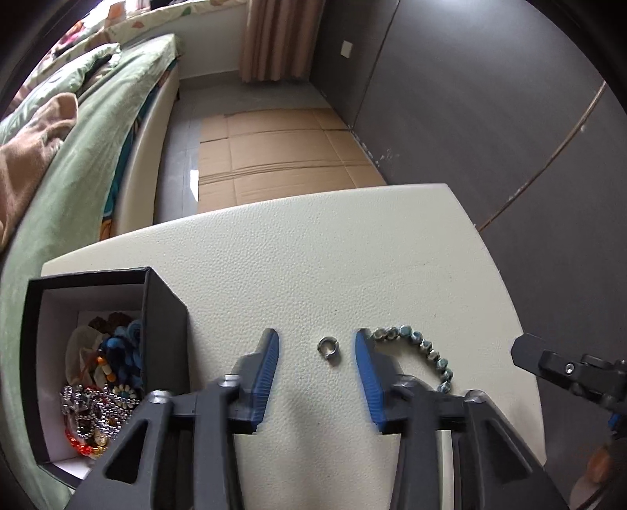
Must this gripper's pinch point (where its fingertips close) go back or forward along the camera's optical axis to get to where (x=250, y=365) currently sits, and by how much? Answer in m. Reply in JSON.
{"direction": "back", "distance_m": 0.042}

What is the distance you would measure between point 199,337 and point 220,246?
0.208 feet

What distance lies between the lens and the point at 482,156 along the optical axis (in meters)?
0.441

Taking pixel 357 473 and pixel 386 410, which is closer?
pixel 386 410

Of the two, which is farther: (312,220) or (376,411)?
(312,220)

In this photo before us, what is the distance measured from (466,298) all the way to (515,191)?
0.443 meters

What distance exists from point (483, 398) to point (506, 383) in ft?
0.485

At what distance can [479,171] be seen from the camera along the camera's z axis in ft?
1.538

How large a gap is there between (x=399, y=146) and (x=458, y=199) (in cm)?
31.0

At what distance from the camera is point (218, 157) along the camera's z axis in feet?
2.584

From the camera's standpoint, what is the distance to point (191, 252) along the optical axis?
6.03 inches

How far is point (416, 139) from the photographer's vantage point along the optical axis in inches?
25.12

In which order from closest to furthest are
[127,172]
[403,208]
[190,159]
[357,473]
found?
[357,473], [403,208], [127,172], [190,159]

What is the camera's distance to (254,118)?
929mm

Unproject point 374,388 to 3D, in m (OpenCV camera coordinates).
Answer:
(0.021, 0.041, 0.078)

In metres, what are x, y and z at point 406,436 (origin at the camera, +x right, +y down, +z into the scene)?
(0.025, 0.046, 0.053)

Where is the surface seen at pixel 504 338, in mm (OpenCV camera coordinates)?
(171, 60, 163)

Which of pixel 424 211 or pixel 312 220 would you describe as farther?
pixel 424 211

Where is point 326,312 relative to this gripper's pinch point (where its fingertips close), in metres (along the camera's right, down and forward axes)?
(0.007, -0.009, 0.022)

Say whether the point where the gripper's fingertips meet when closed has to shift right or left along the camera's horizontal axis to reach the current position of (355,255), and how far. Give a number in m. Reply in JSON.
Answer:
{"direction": "right", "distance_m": 0.029}

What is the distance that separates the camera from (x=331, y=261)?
0.551 feet

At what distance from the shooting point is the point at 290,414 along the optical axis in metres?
0.123

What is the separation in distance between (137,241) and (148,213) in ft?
1.514

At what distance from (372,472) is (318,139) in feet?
3.486

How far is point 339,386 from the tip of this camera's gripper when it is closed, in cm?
3.7

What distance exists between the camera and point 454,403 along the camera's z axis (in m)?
0.066

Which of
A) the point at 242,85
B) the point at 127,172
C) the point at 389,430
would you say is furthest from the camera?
the point at 242,85
